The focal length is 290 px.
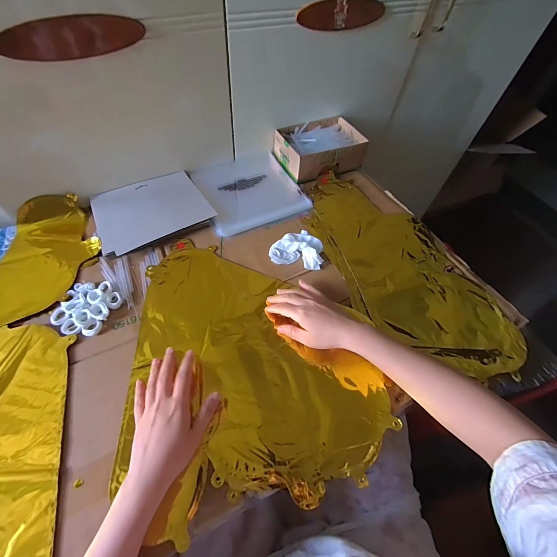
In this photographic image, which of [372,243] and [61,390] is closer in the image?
[61,390]

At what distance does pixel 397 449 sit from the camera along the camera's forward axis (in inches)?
20.97

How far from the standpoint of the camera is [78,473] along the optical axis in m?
0.35

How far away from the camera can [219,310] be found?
1.539 feet

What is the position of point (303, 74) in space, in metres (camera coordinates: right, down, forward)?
(0.061, -0.504, 0.681)

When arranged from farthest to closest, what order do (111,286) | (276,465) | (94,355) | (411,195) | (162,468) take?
(411,195) → (111,286) → (94,355) → (276,465) → (162,468)

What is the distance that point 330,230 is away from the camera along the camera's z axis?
586 mm

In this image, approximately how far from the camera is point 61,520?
0.33 m

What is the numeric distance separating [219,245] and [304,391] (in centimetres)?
29.4

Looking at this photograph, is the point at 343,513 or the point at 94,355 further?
the point at 343,513

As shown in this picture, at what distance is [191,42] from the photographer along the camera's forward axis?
0.55 m

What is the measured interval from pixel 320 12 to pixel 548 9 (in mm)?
778

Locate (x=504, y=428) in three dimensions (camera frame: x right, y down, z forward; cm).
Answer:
(24.2, 15.9, 32.9)

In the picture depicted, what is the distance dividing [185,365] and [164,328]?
3.61 inches

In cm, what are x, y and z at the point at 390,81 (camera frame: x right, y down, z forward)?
(28.4, -50.5, 71.4)

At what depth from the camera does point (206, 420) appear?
0.36m

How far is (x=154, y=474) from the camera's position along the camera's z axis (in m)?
0.31

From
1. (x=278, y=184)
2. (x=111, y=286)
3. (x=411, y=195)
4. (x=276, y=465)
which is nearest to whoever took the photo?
(x=276, y=465)

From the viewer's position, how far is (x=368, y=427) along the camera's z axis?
1.337ft

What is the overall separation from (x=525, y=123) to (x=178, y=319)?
1.59 metres

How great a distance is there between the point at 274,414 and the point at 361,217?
404mm

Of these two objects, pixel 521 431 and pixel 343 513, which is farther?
pixel 343 513

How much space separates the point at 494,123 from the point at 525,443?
1.48 meters
